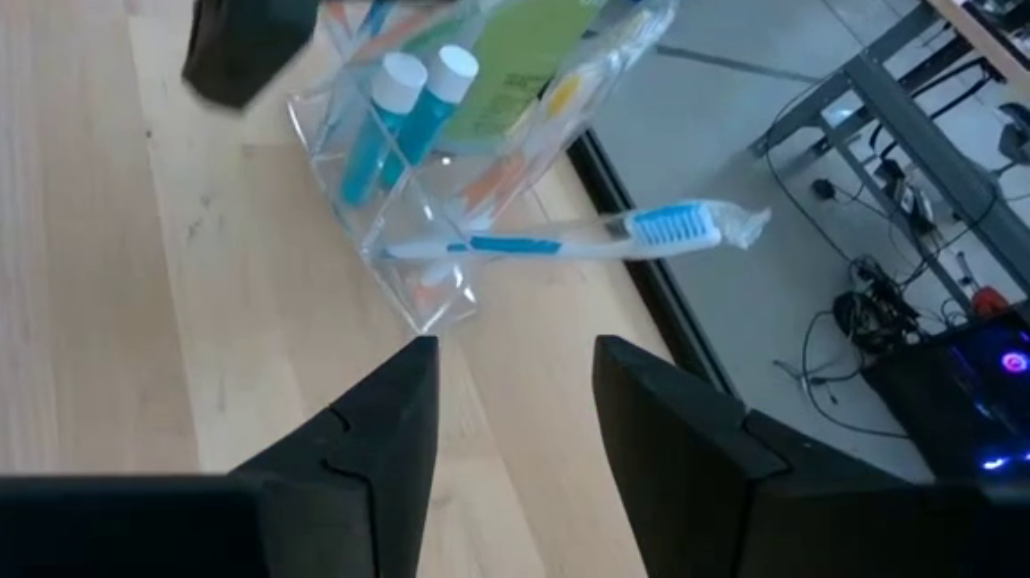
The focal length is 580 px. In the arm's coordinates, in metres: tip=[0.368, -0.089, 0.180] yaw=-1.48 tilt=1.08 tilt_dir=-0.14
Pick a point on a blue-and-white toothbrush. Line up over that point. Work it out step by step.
Blue-and-white toothbrush: pixel (583, 238)
Spot straight below the gripper: (311, 551)
Gap right in the picture ≈ 0.067 m
Gap up in the picture ≈ 0.097 m
Picture right, in the arm's axes = (cos(yaw), sin(yaw)) = (cos(-1.48), sin(-1.48)) = (0.091, -0.996)
Picture up, in the arm's axes = (-sin(yaw), cos(yaw)) = (0.996, 0.091)
Move = gap right * picture right + gap up * picture up = 0.067 * (0.091, -0.996) + 0.097 * (0.996, 0.091) = (0.103, -0.058) m
Target = tip + move = (0.368, -0.089) + (0.103, -0.058) = (0.471, -0.147) m
Length of the move = sqrt(0.103^2 + (-0.058)^2) = 0.118 m
Already lined up (within 0.02 m)? 0.118 >= 0.02, so no
